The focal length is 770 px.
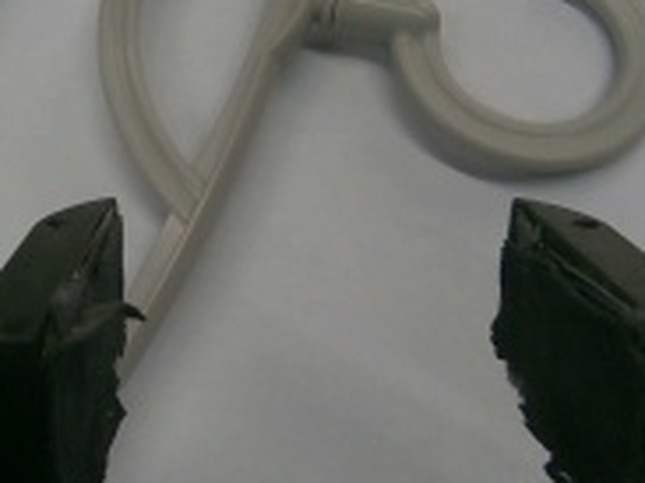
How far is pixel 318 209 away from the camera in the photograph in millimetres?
177

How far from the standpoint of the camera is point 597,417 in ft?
0.272

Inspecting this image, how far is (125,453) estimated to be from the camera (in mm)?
160

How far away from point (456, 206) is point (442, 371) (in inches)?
1.49

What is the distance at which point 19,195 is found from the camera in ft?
0.590

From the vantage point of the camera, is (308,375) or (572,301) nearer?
(572,301)

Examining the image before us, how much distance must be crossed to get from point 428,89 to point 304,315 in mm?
59

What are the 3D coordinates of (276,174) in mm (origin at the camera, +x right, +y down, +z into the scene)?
(-11, -16, 181)

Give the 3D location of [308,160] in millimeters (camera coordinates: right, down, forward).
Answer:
(-4, -19, 181)

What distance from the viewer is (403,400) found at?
0.535 ft

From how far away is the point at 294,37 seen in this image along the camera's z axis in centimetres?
18.4

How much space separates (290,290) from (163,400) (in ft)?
0.119

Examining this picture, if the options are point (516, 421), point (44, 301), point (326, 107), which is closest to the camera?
point (44, 301)

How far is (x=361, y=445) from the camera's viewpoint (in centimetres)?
16.0

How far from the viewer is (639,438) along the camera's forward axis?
0.076 meters

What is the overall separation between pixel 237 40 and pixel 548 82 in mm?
77

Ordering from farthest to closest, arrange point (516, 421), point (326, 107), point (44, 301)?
point (326, 107), point (516, 421), point (44, 301)

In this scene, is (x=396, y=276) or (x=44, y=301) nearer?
(x=44, y=301)

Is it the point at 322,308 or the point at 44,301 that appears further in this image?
the point at 322,308

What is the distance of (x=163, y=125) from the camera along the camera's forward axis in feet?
0.608

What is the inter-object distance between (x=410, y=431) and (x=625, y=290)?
0.290 ft

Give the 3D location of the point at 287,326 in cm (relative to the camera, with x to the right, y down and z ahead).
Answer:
(-0.8, 1.8, 16.8)

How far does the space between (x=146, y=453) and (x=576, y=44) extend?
13.9cm
